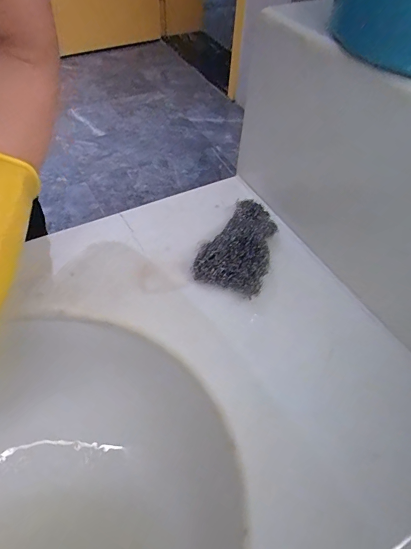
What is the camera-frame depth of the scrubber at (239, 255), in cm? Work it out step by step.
Edge pixels: (253, 200), (223, 289)
True span parallel to the image plane ≈ 10.5 cm
Apparent span = sqrt((253 - 223)^2 + (289 - 200)^2) = 94 px
Focal length ≈ 360 px
Distance = focal length * true span / apparent span = 360 * 10.5 / 94 = 40.2 cm
